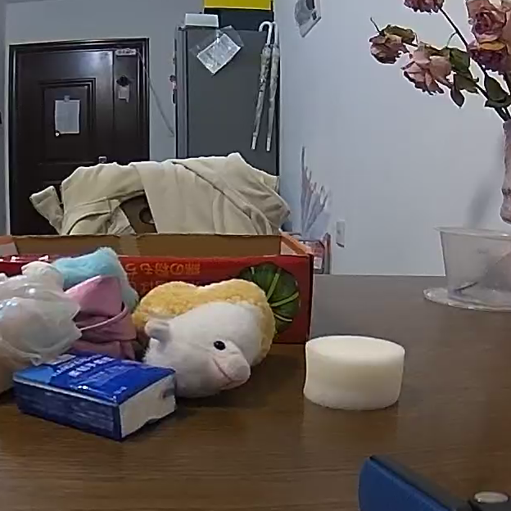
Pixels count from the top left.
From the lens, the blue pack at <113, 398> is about 30 centimeters away.
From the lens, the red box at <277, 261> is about 47 centimeters away.
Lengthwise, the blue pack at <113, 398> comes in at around 9 centimeters.
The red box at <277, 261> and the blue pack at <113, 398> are 23 centimeters apart.
